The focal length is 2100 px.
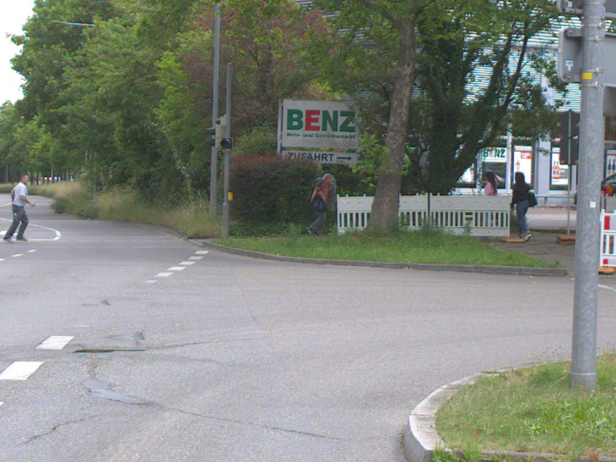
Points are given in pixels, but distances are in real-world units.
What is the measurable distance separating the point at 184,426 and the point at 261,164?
4057 cm

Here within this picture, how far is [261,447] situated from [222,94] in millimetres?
46730

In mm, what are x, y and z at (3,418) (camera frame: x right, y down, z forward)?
(-1938, 1186, 13301)

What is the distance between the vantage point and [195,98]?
5999cm

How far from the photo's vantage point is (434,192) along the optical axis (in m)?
53.8

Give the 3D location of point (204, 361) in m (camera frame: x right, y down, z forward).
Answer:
(-0.88, 1.10, 17.81)

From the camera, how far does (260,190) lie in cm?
5346

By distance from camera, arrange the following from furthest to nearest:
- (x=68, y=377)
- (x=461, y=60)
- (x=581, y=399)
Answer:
(x=461, y=60), (x=68, y=377), (x=581, y=399)

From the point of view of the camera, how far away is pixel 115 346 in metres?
19.1

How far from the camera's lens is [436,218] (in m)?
49.4

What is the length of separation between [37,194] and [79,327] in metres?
30.4

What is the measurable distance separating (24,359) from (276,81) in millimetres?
42573

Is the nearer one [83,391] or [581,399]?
[581,399]

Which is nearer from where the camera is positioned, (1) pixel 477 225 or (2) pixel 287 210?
(1) pixel 477 225

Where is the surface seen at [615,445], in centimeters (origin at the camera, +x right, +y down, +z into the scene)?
(168, 117, 1161)

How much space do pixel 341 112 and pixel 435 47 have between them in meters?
3.00

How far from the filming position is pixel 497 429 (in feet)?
39.5

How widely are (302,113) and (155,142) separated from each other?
19681 millimetres

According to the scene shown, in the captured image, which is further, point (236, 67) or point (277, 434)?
point (236, 67)

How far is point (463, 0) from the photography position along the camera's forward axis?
166 ft

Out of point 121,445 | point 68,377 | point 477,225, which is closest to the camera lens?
point 121,445

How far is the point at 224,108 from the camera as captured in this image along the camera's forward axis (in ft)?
196

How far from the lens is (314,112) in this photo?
55291 mm
